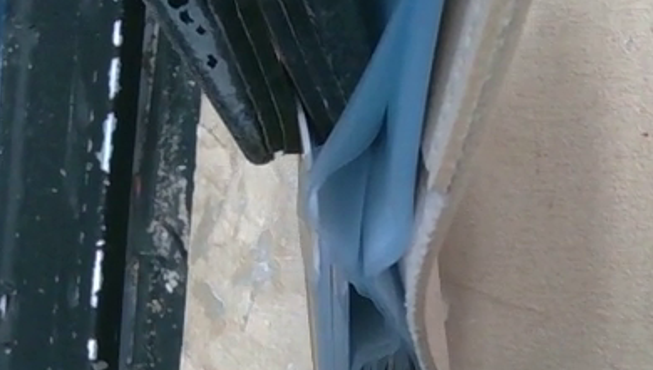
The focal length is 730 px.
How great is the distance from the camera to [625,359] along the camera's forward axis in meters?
0.159

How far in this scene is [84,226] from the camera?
0.257m

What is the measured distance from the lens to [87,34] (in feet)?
0.862

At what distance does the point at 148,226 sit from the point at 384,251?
0.606ft

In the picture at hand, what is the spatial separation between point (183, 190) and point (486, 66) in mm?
192

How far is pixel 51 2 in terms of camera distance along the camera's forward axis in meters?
0.273

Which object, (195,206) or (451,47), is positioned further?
(195,206)

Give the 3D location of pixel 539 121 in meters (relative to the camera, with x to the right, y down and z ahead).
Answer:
(0.052, -0.015, 0.176)

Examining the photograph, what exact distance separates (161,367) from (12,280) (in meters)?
0.071

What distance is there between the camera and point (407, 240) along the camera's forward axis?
0.247 feet

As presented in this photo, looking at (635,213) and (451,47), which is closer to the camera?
(451,47)

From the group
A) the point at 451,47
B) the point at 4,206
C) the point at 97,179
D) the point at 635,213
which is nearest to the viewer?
the point at 451,47

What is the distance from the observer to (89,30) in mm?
262

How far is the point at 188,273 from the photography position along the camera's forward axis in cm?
23.6

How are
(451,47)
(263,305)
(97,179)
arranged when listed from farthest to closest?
(97,179)
(263,305)
(451,47)

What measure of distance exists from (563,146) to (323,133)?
0.107 metres

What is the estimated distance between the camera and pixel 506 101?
0.594ft

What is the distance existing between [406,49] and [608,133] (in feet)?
0.378

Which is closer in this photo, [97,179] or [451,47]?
[451,47]

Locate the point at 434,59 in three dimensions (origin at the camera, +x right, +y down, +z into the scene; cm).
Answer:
(1.0, -1.1, 6.5)

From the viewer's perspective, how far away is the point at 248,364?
21.8cm

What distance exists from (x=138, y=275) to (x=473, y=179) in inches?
4.90

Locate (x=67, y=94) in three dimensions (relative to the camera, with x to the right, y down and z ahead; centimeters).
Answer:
(-8.9, -3.1, 26.6)
